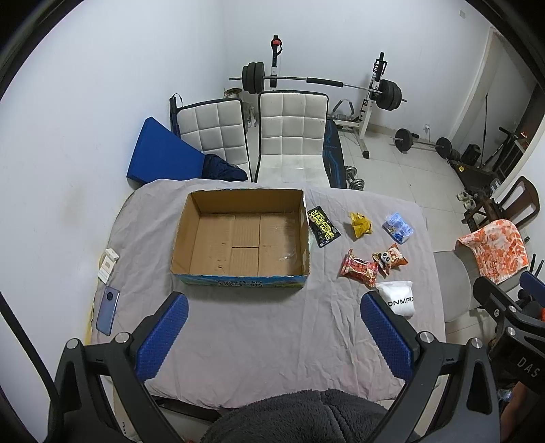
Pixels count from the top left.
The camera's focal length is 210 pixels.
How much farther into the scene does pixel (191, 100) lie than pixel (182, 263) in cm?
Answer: 55.7 cm
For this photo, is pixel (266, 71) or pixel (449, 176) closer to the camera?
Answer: pixel (266, 71)
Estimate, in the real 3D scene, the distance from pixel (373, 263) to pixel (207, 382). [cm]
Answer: 55.5 cm
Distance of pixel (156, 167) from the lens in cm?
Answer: 76.0 cm
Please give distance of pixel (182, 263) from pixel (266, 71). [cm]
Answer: 200.8 cm
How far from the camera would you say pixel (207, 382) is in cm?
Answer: 39.2 cm
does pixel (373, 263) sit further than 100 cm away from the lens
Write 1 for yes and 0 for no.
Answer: 0
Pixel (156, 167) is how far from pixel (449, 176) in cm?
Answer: 302.5 cm
